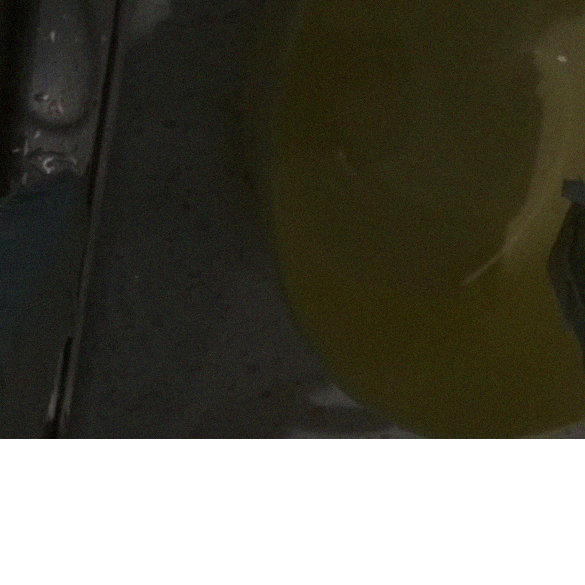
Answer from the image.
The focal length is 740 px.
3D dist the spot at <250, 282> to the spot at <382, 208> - 3.5cm
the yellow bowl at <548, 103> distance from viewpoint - 17.6cm
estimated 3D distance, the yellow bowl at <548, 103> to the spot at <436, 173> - 3.1cm
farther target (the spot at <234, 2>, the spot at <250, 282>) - The spot at <250, 282>
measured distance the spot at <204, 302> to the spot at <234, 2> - 6.6cm
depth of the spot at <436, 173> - 17.3cm
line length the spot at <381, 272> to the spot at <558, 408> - 4.7cm
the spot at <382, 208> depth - 17.0cm
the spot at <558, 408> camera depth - 15.4cm
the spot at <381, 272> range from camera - 17.0cm
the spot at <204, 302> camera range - 17.1cm
